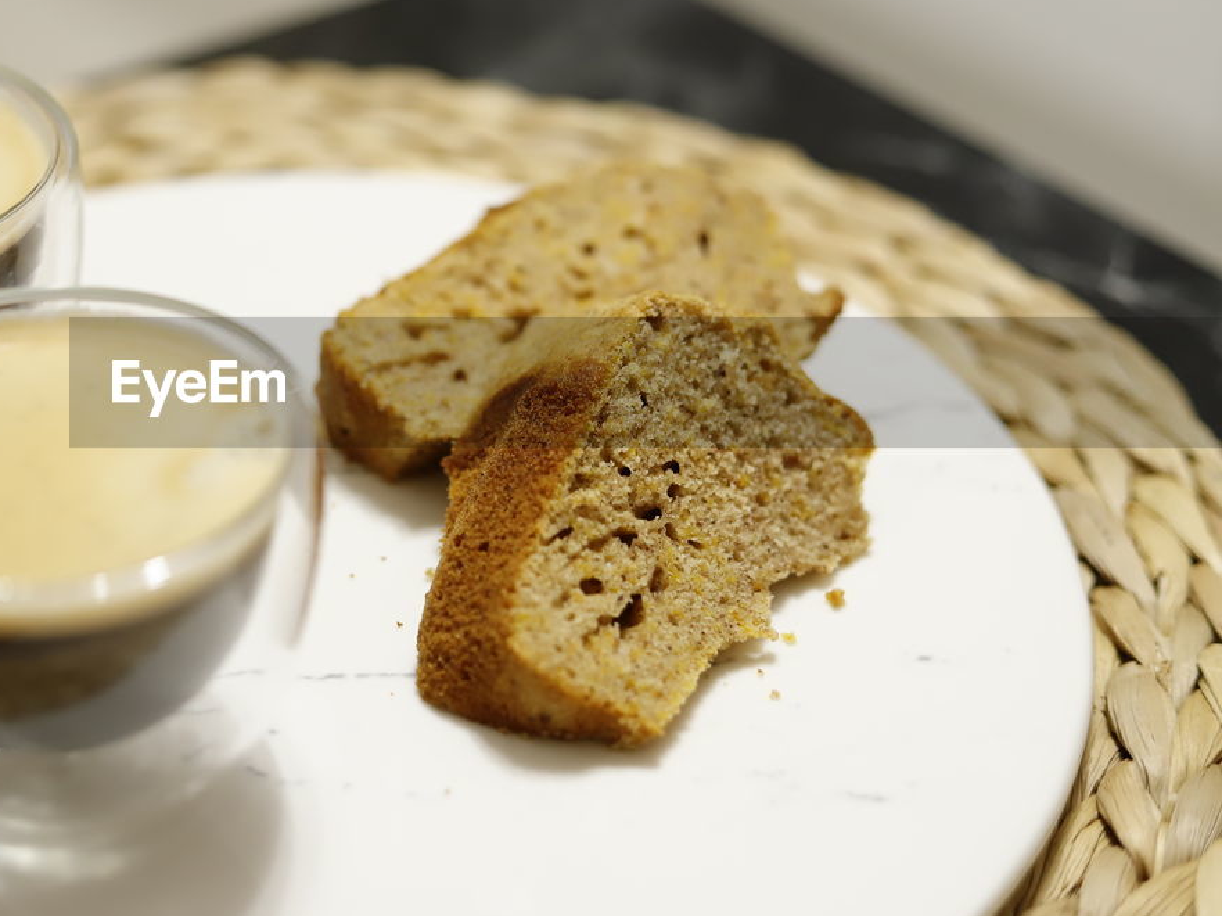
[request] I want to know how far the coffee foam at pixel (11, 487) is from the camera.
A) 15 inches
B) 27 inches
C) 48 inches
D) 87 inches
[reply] A
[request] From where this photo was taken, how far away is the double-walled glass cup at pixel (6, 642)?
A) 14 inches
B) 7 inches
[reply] A
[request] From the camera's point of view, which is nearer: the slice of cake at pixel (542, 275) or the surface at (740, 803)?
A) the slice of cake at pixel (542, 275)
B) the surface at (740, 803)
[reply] B
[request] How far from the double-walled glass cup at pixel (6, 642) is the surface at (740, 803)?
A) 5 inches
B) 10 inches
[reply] A
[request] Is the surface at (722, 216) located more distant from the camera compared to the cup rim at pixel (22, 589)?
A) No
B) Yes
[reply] B
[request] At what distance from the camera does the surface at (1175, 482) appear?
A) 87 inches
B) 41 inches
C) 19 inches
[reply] C
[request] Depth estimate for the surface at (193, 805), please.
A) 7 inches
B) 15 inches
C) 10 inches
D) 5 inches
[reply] B
